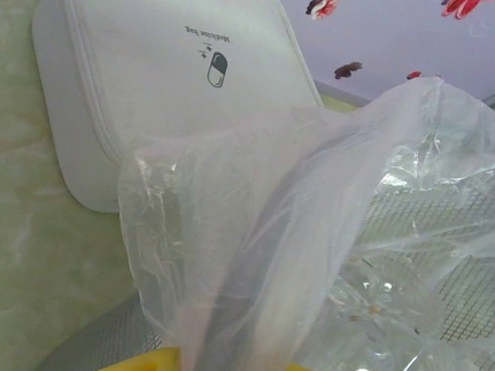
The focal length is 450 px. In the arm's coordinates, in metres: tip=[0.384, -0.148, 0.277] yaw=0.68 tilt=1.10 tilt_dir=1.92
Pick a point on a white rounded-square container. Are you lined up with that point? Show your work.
White rounded-square container: at (174, 65)
Going straight down, the gripper lands at: (201, 342)
Error right in the image ≈ 0.072 m, after correcting for the viewing angle (in raw pixels, the point is left of the landing spot)
Error up in the image ≈ 0.257 m
Image right, in the arm's axes = (cos(yaw), sin(yaw)) = (cos(0.68), sin(0.68)) = (0.778, 0.629)
Image up, in the arm's axes = (-sin(yaw), cos(yaw)) = (-0.629, 0.778)
Move = error right * image right + error up * image up = 0.072 * (0.778, 0.629) + 0.257 * (-0.629, 0.778) = (-0.106, 0.245) m
Target = tip + move = (0.384, -0.148) + (-0.106, 0.245) = (0.278, 0.097) m
Distance to move = sqrt((-0.106)^2 + 0.245^2) = 0.267 m
Lined up (within 0.02 m)? 0.267 >= 0.02, so no
